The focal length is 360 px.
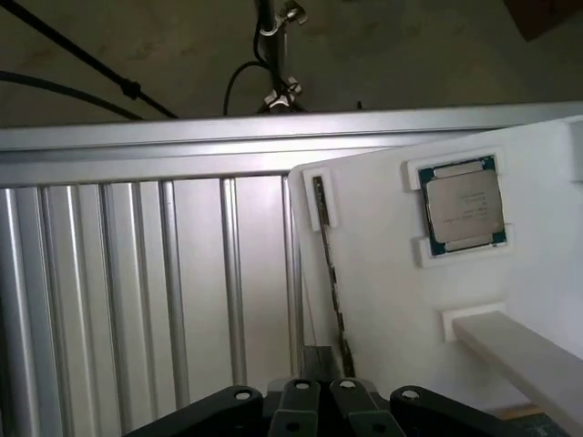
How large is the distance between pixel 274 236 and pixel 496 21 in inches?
46.47

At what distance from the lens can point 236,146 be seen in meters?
0.228

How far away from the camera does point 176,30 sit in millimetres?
1033

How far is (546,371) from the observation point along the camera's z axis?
14.9 cm

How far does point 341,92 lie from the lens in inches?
40.71

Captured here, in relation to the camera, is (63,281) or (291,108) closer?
(63,281)

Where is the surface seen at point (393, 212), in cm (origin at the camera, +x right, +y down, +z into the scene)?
(6.4, -0.6, 22.2)

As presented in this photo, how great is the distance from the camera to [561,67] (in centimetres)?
104.9

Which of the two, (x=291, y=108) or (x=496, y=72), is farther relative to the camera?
(x=496, y=72)

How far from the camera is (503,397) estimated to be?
0.229 meters

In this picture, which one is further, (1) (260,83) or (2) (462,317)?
(1) (260,83)

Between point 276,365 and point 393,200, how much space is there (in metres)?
0.131

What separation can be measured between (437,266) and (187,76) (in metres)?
1.008

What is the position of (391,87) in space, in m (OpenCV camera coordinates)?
(0.291, -0.391, 1.035)

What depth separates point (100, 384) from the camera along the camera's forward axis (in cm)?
23.6

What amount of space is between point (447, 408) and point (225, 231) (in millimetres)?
169

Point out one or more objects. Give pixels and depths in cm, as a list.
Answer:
- ram [332, 282]: 21.8 cm
- white holder [392, 300]: 22.5 cm
- white clip [312, 218]: 20.2 cm

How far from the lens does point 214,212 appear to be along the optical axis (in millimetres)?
229
